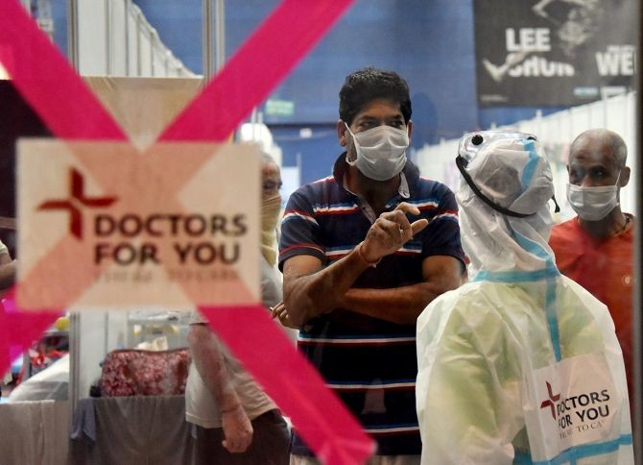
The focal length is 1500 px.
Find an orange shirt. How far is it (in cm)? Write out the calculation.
Location: (601, 274)
Opposite edges: (574, 218), (631, 395)
Apparent size = √((631 - 574)² + (395 - 218)²) = 186 px
Physical size ≈ 46.0 cm
Depth = focal length · physical size / apparent size = 1500 · 46.0 / 186 = 371.0 cm
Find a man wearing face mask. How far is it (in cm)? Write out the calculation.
Location: (600, 231)
Opposite edges: (588, 131), (631, 394)
Apparent size = √((631 - 588)² + (394 - 131)²) = 266 px
Physical size ≈ 65.8 cm
Depth = focal length · physical size / apparent size = 1500 · 65.8 / 266 = 371.1 cm
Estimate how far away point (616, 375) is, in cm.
362.4
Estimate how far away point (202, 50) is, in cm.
318.3
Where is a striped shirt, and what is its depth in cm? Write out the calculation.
Location: (363, 338)
Opposite edges: (343, 154), (377, 453)
Apparent size = √((377 - 343)² + (453 - 154)²) = 301 px
Physical size ≈ 66.1 cm
Depth = focal length · physical size / apparent size = 1500 · 66.1 / 301 = 329.4 cm
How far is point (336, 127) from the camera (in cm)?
328.5
